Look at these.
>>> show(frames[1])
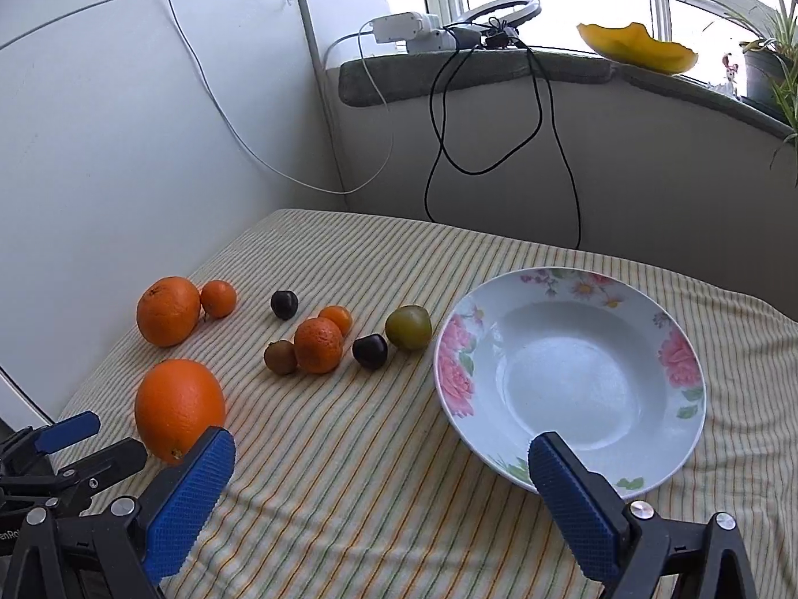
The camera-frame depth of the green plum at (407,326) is 0.239m.
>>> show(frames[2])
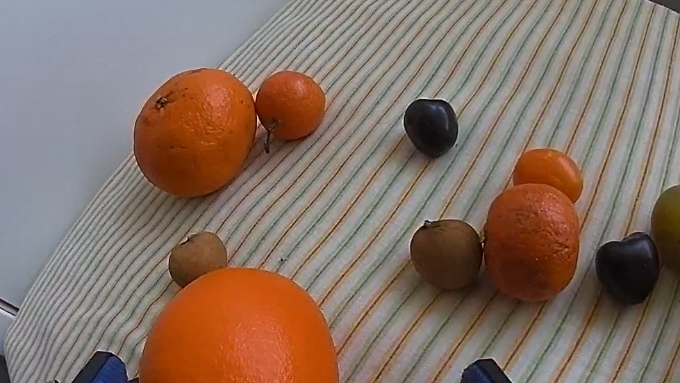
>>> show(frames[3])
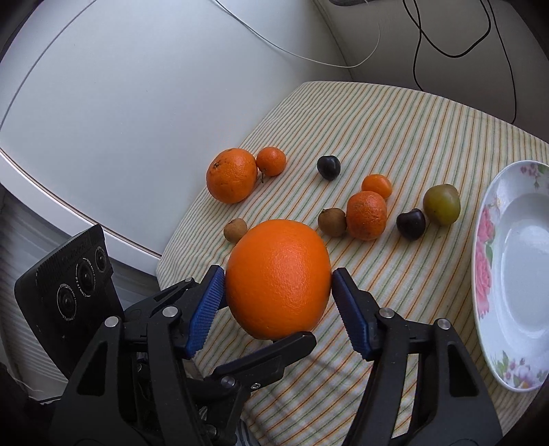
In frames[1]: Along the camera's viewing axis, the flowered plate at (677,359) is 0.168m out.
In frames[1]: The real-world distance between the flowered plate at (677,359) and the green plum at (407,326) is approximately 0.189m.
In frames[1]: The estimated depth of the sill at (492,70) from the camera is 0.359m.
